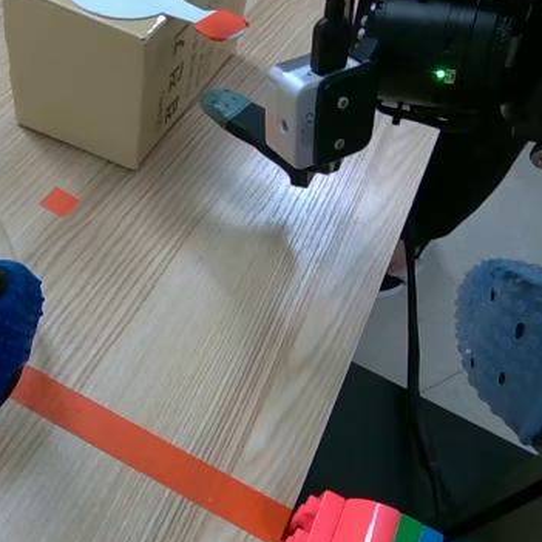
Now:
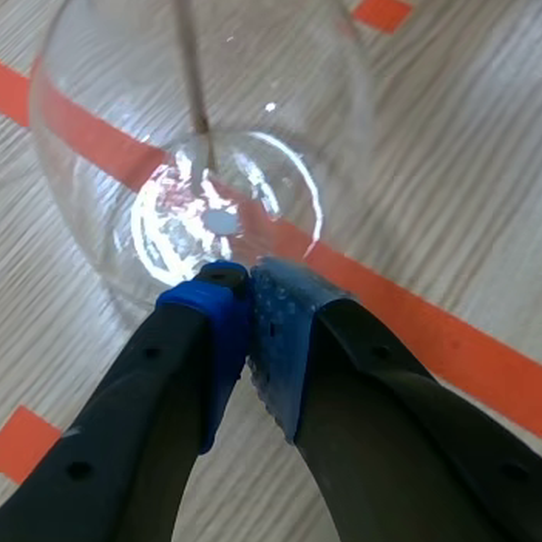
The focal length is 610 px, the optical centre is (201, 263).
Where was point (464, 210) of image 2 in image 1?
[93, 329]
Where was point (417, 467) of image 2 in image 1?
on the gripper
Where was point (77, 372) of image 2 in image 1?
out of view
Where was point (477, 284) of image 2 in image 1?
[96, 374]
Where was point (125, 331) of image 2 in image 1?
out of view
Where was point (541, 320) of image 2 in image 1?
[130, 393]
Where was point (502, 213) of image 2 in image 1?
[116, 331]
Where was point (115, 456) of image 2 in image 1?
on the gripper
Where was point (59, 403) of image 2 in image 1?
out of view
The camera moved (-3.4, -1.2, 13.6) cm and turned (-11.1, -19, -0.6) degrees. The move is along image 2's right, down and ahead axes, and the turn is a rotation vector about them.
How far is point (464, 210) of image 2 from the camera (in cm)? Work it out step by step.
Same point in image 1: (93, 329)
Lens distortion: small
Corrected for the turn = (93, 329) rotated by (11.1, 19, 0.6) degrees = (298, 209)
Shift in x = 298 - 464 = -166 px
Pixels from centre = 298 - 201 = 97 px
Depth = (focal length × move right - pixels from centre × move ahead) / shift = (610 × (-3.4) - 97 × 13.6) / (-166) = (-2074 - 1319.2) / (-166) = -3393.2 / (-166) = 20.4 cm
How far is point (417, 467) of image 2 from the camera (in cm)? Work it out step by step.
Same point in image 1: it moves with the camera, so can't triangulate
Depth by eye ≈ 7.4 cm
